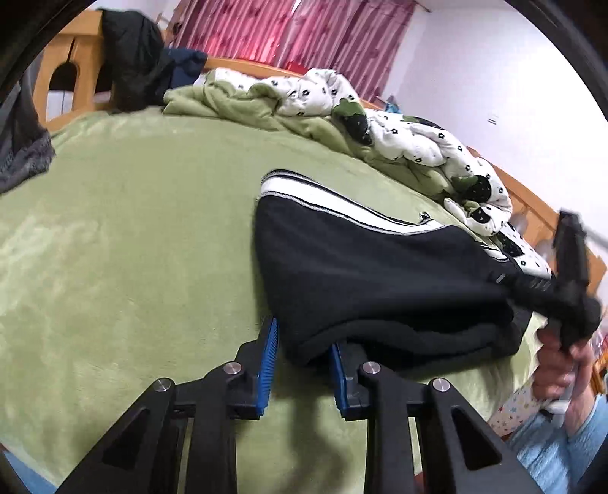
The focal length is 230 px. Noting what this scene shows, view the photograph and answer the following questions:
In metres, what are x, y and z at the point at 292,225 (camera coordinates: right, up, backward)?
(-0.007, 0.032, -0.197)

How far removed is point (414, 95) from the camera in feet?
5.861

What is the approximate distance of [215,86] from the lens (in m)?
0.610

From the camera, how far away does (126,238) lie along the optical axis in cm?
16.2

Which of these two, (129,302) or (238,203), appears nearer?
(129,302)

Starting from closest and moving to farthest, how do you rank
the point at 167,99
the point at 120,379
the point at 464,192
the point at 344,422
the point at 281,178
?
1. the point at 120,379
2. the point at 344,422
3. the point at 281,178
4. the point at 167,99
5. the point at 464,192

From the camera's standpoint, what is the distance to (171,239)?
18.1 centimetres

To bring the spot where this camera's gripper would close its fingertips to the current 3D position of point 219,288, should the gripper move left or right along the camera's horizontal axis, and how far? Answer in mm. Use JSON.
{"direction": "left", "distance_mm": 58}

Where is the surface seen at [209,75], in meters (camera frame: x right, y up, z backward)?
(-0.378, 0.778, -0.679)

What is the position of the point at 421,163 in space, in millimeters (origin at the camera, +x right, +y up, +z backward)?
(446, 367, -721)

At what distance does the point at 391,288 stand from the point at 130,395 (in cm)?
16.1

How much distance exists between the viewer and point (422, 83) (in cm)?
165.6

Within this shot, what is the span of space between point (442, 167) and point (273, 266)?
90.9 cm

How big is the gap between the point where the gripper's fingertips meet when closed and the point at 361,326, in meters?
0.037

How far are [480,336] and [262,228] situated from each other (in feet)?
0.728

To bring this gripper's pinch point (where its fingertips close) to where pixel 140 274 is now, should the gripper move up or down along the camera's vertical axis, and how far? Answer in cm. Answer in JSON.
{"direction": "up", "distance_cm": 2.7}

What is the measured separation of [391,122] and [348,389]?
934mm

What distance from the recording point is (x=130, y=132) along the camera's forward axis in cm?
38.0

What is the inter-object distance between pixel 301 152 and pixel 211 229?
0.444 m

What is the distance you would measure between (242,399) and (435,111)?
8.058 ft

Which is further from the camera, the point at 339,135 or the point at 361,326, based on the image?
the point at 339,135

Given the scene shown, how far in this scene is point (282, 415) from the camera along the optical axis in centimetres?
11.1

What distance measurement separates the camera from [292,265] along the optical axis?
0.507ft

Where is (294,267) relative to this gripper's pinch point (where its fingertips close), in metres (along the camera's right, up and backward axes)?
(-0.004, 0.032, -0.021)

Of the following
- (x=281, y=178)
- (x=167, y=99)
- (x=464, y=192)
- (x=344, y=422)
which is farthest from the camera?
(x=464, y=192)

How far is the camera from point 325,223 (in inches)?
8.42

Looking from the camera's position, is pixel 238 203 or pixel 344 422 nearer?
pixel 344 422
